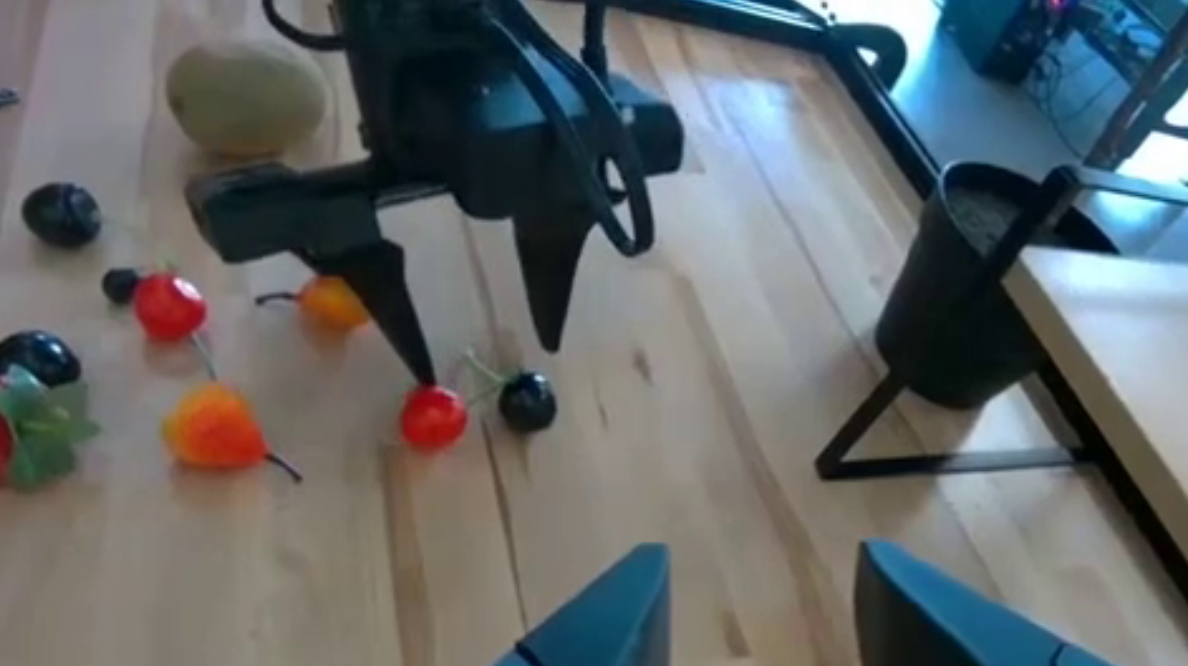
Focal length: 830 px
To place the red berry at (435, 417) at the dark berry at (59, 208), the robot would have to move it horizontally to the left in the image.
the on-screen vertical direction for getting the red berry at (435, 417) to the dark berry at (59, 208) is up
